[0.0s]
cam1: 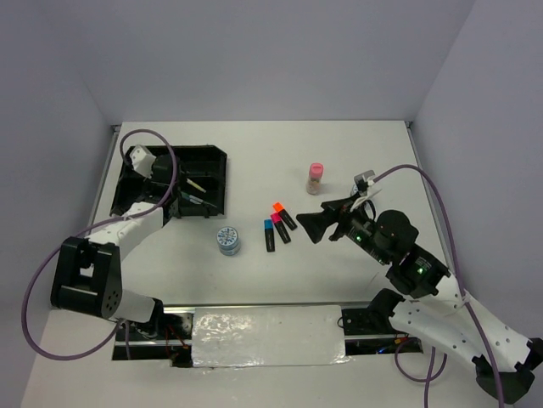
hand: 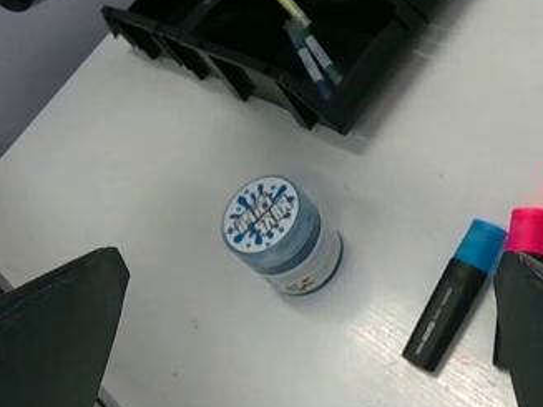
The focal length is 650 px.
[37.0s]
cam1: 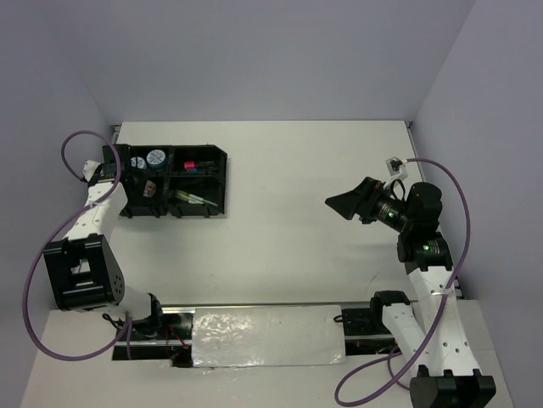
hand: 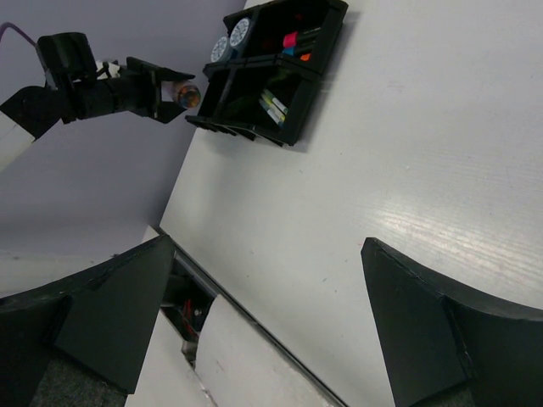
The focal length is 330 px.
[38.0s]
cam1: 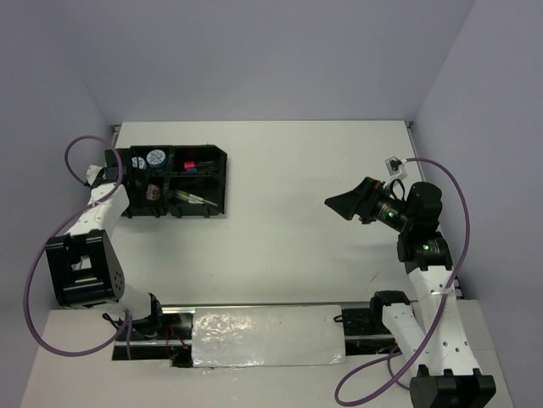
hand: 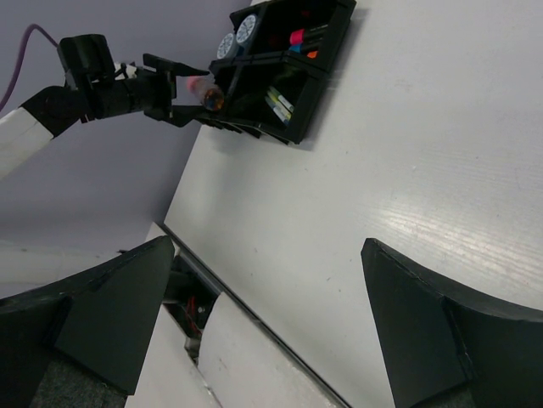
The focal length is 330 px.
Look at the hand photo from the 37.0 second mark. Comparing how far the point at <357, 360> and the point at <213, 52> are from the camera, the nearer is the point at <357, 360>.
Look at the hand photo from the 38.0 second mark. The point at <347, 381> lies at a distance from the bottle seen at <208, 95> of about 53 centimetres.
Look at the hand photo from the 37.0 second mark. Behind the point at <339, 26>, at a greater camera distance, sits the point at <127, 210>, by 32 centimetres.
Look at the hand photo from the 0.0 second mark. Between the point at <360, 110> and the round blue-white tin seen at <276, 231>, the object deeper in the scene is the point at <360, 110>.
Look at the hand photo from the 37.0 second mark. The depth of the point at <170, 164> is 88 centimetres.
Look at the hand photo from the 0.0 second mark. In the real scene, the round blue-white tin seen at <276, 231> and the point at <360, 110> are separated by 14 centimetres, point to point.
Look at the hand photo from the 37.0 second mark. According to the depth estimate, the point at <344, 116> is 49 centimetres from the camera.
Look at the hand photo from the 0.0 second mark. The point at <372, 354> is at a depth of 44 centimetres.
